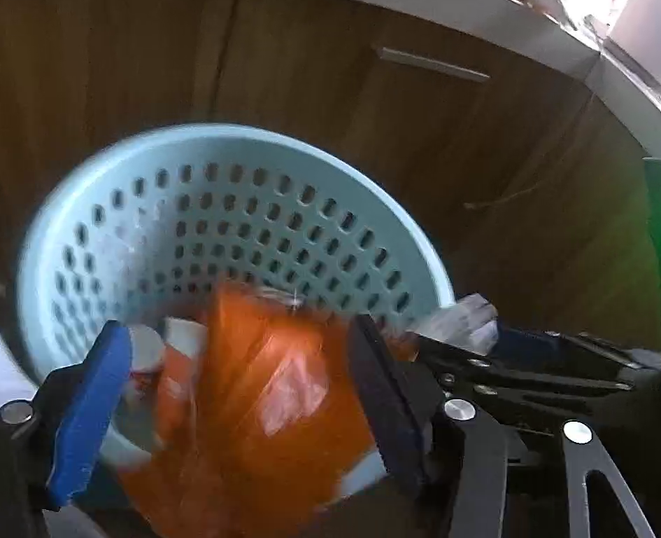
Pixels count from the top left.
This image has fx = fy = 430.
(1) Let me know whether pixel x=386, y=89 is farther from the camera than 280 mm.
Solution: yes
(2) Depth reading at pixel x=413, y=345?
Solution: 181 mm
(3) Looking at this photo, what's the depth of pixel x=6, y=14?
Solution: 185 mm
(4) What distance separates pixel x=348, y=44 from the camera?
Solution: 321 mm
